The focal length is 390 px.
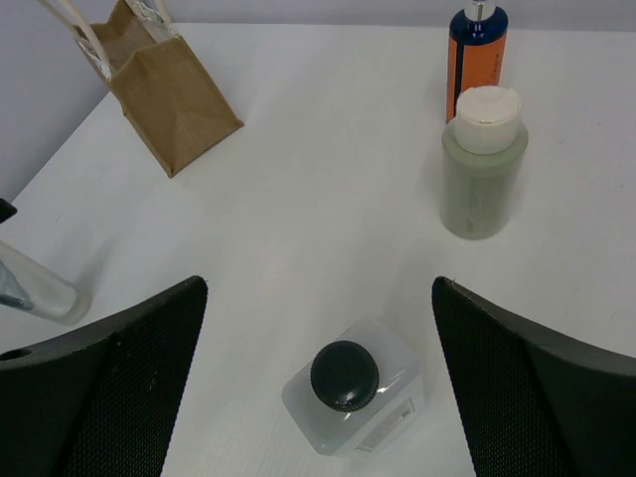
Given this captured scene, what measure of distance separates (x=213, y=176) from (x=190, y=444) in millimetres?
343

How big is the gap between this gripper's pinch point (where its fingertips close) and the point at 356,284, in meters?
0.27

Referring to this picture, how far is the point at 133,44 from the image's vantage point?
1.871 ft

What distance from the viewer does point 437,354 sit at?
0.36 metres

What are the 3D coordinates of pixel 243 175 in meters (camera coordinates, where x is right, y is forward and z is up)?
(-0.109, 0.538, 0.092)

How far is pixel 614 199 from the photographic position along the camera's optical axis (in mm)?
394

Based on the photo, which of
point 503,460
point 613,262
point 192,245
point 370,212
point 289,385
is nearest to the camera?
point 503,460

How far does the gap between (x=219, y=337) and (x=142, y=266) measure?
0.526ft

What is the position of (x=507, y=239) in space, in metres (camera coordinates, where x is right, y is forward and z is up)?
(0.190, 0.399, 0.002)

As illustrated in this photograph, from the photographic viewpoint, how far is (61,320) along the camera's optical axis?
477 mm

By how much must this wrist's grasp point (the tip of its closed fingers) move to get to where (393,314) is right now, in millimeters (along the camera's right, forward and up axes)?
(71, 237, -56)

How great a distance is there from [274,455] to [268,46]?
650 millimetres

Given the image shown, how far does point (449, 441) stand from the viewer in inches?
12.58

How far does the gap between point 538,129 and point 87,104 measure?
77.9 centimetres

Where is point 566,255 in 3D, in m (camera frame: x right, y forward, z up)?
(0.238, 0.375, -0.014)

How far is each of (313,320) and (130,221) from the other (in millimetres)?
319

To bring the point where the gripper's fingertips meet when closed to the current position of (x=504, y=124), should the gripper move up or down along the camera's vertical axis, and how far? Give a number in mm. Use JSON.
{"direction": "up", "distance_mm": 104}

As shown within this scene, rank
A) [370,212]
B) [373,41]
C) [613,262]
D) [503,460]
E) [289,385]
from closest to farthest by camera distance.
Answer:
[503,460], [289,385], [613,262], [370,212], [373,41]

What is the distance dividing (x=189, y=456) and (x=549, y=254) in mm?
398

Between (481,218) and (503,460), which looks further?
(481,218)

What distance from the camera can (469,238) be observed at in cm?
40.5

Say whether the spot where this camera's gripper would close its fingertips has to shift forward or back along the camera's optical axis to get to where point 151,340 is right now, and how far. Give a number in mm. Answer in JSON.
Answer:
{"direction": "back", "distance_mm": 41}

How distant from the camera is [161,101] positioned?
0.54 meters

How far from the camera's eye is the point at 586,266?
366 mm

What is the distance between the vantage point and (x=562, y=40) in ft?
1.74

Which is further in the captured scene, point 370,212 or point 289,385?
point 370,212
